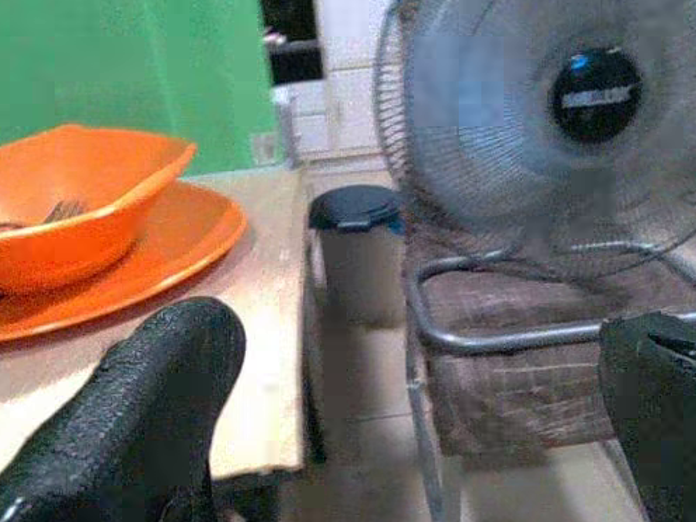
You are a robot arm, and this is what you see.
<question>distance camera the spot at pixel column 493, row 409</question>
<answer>The spot at pixel column 493, row 409 sits about 61.5 centimetres away.</answer>
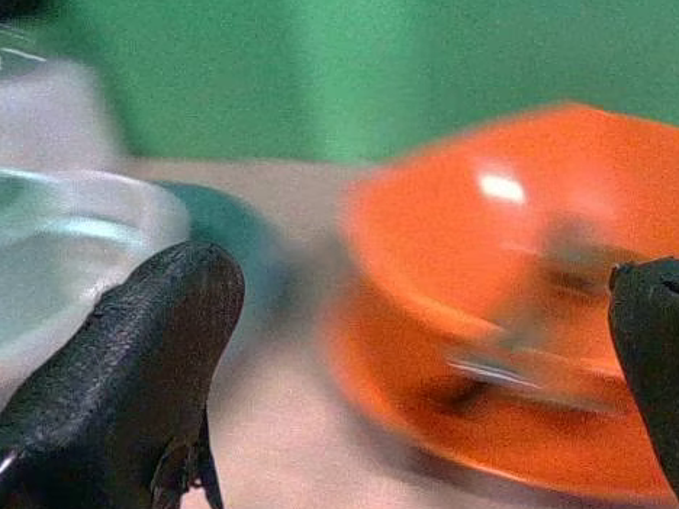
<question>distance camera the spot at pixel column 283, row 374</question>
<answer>The spot at pixel column 283, row 374 sits about 26.4 centimetres away.</answer>
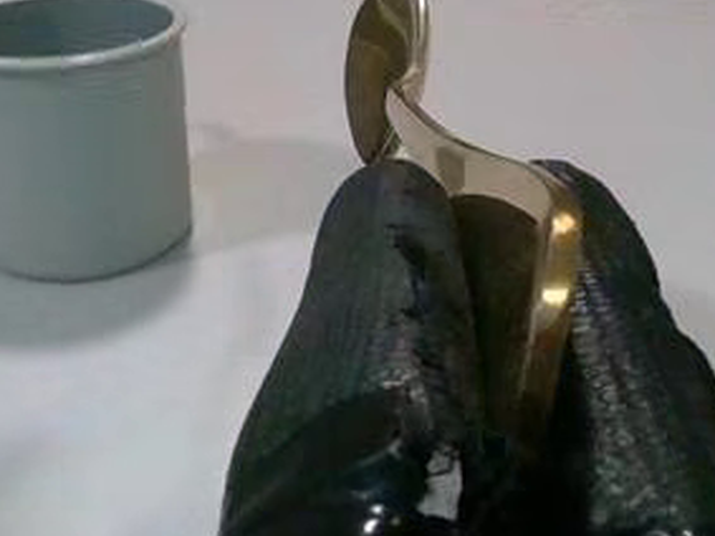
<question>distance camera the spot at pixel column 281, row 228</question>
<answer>The spot at pixel column 281, row 228 sits about 37.6 centimetres away.</answer>
